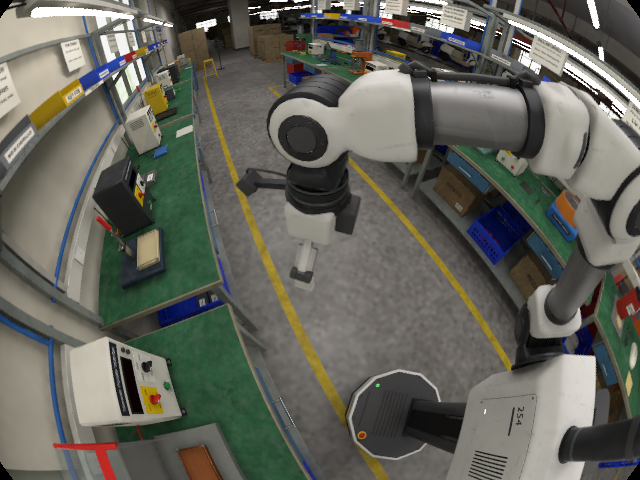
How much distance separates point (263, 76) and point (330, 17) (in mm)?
3079

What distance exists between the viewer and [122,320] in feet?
2.37

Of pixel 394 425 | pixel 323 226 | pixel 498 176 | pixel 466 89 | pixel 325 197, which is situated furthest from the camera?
pixel 498 176

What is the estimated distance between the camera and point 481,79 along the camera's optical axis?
0.11m

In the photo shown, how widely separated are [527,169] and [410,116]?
2308 millimetres

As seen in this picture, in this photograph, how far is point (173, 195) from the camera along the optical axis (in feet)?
3.74

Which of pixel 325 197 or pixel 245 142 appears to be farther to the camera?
pixel 245 142

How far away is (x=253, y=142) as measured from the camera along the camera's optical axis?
2883 mm

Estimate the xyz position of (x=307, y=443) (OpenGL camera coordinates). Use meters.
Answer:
(-0.078, -1.276, -1.082)

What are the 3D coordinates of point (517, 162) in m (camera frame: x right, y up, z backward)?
(1.502, 0.589, -1.271)

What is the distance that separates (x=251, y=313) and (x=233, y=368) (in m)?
0.95

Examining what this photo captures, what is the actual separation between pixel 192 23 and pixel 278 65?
3706.6 cm

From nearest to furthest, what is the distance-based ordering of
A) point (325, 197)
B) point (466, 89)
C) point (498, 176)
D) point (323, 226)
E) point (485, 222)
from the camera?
point (466, 89) < point (325, 197) < point (323, 226) < point (498, 176) < point (485, 222)

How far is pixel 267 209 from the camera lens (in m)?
2.17

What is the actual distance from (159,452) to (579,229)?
3.790ft

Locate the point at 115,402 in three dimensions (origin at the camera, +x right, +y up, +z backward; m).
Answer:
(-0.483, -0.384, -0.304)

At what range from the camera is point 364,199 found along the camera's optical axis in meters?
2.27

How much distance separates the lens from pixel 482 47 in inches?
48.12

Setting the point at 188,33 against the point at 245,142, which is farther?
the point at 188,33

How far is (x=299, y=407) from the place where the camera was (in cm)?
122.8

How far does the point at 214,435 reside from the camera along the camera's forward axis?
19.80 inches

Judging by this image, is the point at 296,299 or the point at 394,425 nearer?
the point at 394,425

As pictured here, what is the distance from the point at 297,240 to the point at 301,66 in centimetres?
448.1
